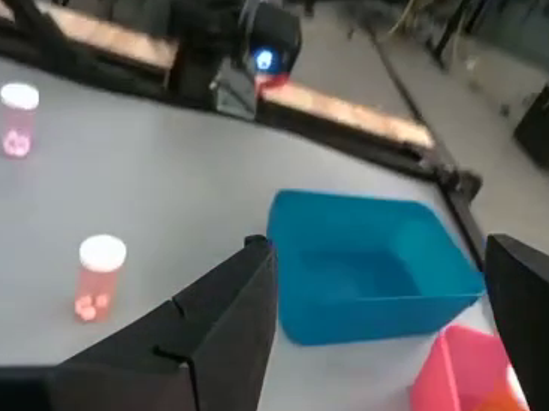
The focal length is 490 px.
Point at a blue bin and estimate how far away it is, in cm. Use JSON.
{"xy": [382, 280], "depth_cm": 49.3}
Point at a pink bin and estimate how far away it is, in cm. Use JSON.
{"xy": [445, 399], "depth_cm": 34.2}
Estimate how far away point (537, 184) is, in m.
2.97
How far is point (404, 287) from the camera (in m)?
0.50
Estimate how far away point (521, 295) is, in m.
0.09
